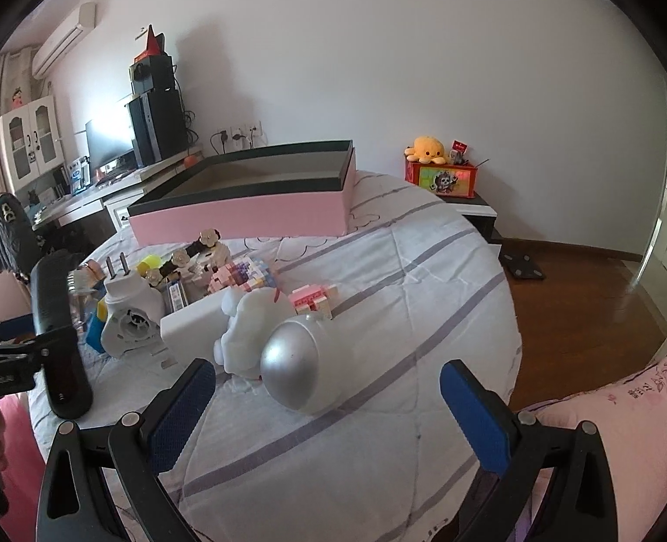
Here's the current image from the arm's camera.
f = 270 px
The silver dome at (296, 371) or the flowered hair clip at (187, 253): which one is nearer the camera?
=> the silver dome
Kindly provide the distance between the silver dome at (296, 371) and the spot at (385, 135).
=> ~134.5cm
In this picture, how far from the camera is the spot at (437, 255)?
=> ~21.6cm
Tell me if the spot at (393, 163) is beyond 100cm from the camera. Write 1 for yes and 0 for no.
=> 1
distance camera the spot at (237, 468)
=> ~9.0cm
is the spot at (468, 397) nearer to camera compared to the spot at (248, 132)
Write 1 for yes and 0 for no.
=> 1
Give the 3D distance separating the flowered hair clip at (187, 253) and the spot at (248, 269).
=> ~6.7cm
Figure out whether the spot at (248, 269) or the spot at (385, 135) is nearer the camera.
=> the spot at (248, 269)
